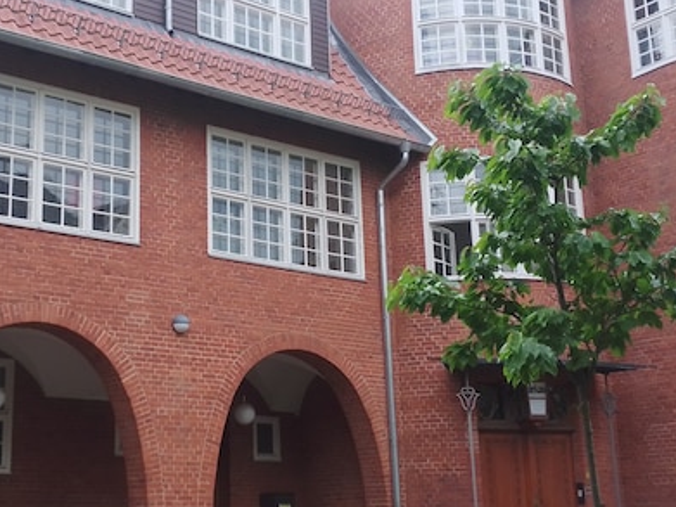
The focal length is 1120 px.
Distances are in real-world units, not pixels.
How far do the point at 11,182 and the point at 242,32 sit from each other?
4782 mm

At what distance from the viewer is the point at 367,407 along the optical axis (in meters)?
15.0

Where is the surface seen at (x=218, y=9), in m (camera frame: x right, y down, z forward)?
(-1.67, -3.42, 15.50)

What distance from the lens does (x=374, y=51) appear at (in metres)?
17.5

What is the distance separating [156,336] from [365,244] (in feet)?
12.9

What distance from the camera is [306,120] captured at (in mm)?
14888

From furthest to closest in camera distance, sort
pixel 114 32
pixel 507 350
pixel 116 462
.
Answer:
pixel 116 462 > pixel 114 32 > pixel 507 350

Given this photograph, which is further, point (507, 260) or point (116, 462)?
point (116, 462)

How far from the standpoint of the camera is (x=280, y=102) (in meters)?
14.5

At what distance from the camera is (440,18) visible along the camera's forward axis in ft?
56.5

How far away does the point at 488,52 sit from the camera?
17.1 m

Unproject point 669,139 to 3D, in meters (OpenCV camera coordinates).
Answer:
(4.88, -1.70, 17.05)

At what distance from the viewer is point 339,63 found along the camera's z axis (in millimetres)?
17204

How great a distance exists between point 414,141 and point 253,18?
114 inches

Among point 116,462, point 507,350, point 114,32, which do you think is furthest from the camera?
point 116,462

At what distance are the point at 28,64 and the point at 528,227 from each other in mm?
7383

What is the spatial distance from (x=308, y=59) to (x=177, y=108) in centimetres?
312

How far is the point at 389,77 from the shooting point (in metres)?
17.2

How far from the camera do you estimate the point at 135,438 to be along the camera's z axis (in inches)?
496

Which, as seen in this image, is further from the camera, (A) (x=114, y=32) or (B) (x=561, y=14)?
(B) (x=561, y=14)

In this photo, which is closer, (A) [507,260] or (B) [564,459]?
(A) [507,260]

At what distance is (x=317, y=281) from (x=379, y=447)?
2.35m

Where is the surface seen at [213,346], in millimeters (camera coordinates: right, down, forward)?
(-1516, 1135, 13548)
